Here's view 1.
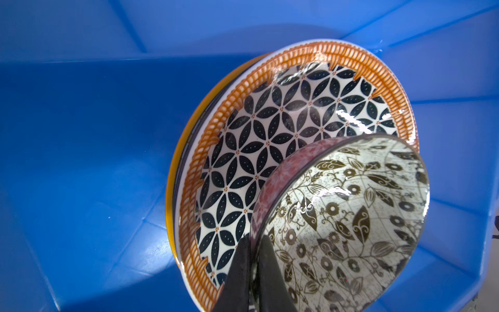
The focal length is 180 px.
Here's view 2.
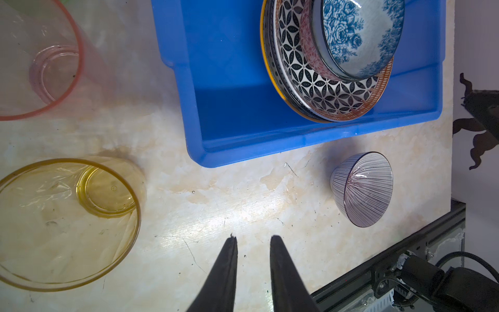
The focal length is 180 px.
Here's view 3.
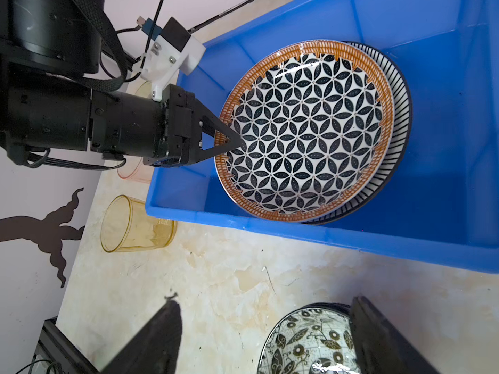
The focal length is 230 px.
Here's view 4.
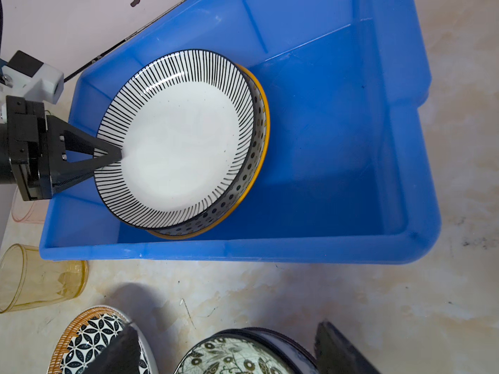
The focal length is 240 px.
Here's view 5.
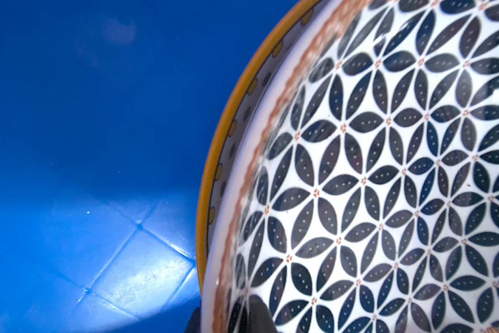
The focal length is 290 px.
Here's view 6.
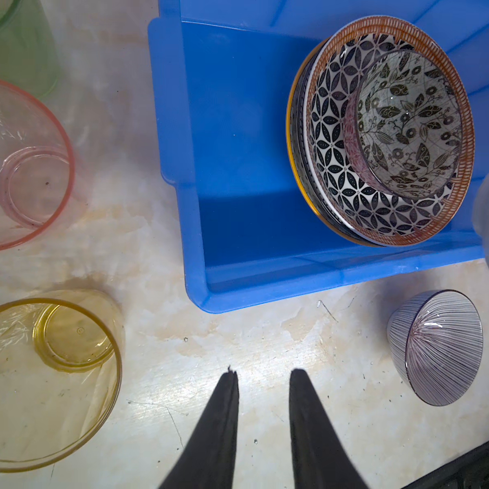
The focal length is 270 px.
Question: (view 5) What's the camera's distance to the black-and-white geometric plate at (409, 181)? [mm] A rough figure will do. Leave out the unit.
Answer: 146

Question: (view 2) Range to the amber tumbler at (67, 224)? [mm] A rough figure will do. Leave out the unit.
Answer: 184

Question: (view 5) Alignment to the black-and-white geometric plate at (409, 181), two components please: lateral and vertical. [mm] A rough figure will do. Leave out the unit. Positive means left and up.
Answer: [-95, 14]

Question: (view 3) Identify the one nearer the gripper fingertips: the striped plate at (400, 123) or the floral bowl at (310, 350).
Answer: floral bowl

